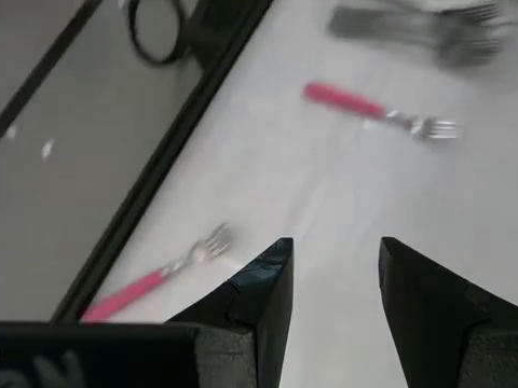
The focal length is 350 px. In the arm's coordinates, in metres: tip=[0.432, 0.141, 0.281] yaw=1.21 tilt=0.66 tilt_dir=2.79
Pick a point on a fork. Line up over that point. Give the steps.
Fork: pixel (425, 127)
Spot straight below the gripper: (316, 295)
Error right in the picture ≈ 0.129 m
Error up in the picture ≈ 0.188 m
Picture right, in the arm's axes = (cos(yaw), sin(yaw)) = (cos(1.21), sin(1.21)) = (0.353, 0.936)
Picture up, in the arm's axes = (-sin(yaw), cos(yaw)) = (-0.936, 0.353)
Move = error right × picture right + error up × picture up = 0.129 × (0.353, 0.936) + 0.188 × (-0.936, 0.353) = (-0.130, 0.187) m
Goal = tip + move = (0.432, 0.141) + (-0.130, 0.187) = (0.302, 0.328) m
Length of the move = √((-0.130)² + 0.187²) = 0.228 m
Already lined up (within 0.02 m)? 0.228 ≥ 0.02, so no
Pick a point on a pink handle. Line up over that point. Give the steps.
Pink handle: pixel (319, 92)
Spot straight below the gripper: (316, 295)
Error right in the picture ≈ 0.006 m
Error up in the picture ≈ 0.233 m
Picture right, in the arm's axes = (cos(yaw), sin(yaw)) = (cos(1.21), sin(1.21)) = (0.353, 0.936)
Picture up, in the arm's axes = (-sin(yaw), cos(yaw)) = (-0.936, 0.353)
Move = error right × picture right + error up × picture up = 0.006 × (0.353, 0.936) + 0.233 × (-0.936, 0.353) = (-0.216, 0.088) m
Goal = tip + move = (0.432, 0.141) + (-0.216, 0.088) = (0.216, 0.229) m
Length of the move = √((-0.216)² + 0.088²) = 0.233 m
Already lined up (within 0.02 m)? 0.233 ≥ 0.02, so no
